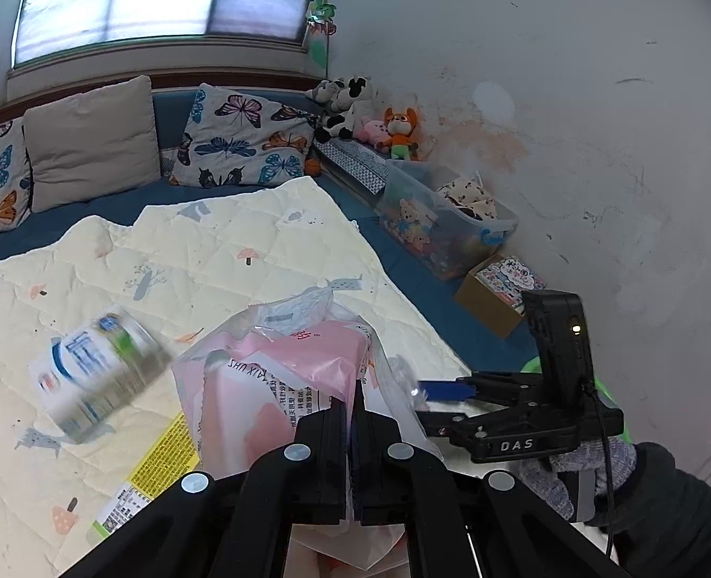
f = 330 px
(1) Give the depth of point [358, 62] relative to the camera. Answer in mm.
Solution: 1436
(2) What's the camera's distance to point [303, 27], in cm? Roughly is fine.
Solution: 172
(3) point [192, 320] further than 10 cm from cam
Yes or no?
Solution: Yes
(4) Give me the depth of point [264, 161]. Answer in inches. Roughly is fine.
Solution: 49
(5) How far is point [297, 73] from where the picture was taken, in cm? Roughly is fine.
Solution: 175
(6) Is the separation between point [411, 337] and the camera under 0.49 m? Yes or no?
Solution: Yes
